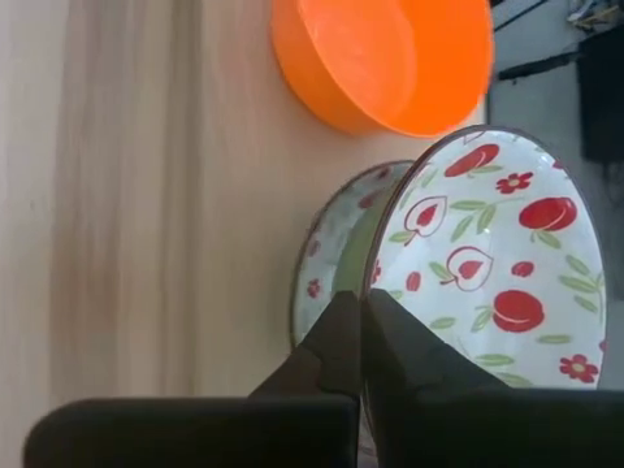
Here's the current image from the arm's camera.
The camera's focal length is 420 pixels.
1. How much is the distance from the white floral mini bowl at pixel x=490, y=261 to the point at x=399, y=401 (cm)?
10.7 cm
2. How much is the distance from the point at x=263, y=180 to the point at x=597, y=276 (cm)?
16.0 cm
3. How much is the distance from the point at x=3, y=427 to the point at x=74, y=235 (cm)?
8.5 cm
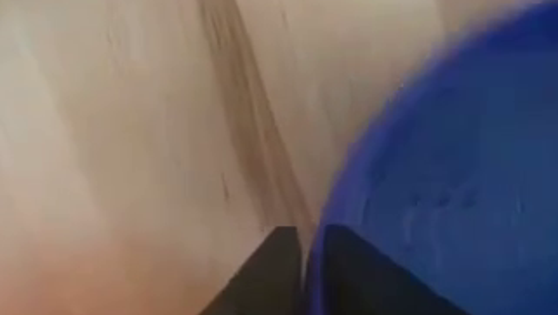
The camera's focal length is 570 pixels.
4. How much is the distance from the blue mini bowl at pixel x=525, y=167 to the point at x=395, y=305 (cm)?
8.2 cm
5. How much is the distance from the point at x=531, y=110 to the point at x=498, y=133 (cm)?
0.9 cm
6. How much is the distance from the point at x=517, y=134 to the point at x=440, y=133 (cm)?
1.9 cm
